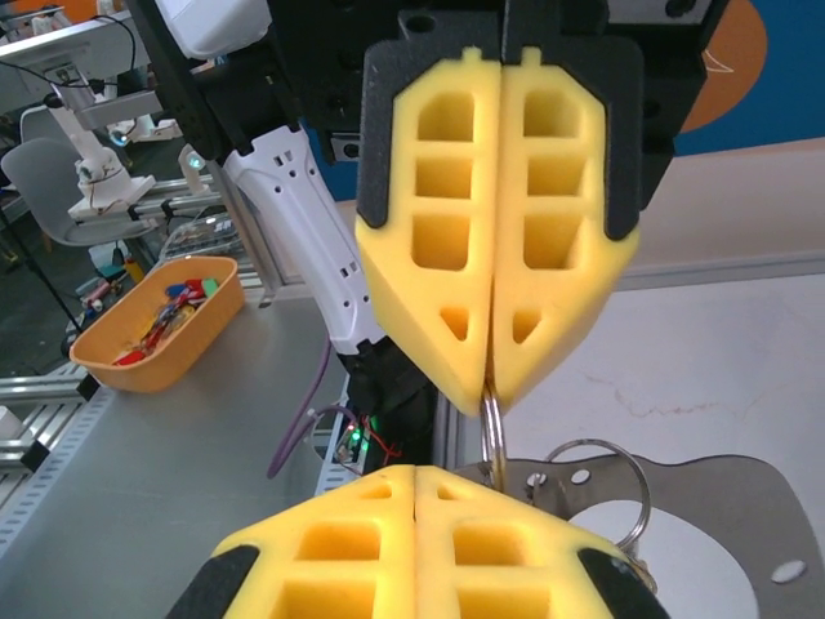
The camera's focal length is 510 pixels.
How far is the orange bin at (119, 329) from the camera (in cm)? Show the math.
True span ≈ 25.3 cm
Opposite edges: (102, 382), (233, 261)
Apparent span = sqrt((233 - 102)^2 + (382 - 261)^2) = 178 px
Distance = focal length * true span / apparent span = 510 * 25.3 / 178 = 72.5 cm
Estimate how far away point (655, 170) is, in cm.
13.9
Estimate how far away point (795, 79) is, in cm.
57.5
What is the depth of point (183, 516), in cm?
52.6
